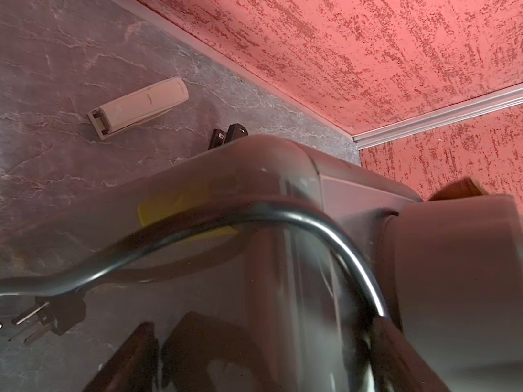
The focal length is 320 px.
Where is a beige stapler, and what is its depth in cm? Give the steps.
Position in the image: (138, 109)
Edge pixels: (93, 126), (185, 85)
Size in the image = sqrt((185 - 93)^2 + (126 - 85)^2) = 101 px
Actual size ≈ 10.6 cm
Depth = focal length * actual size / size in the image = 320 * 10.6 / 101 = 33.6 cm
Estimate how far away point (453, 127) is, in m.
0.823
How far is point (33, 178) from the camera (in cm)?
27.5
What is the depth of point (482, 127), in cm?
78.3
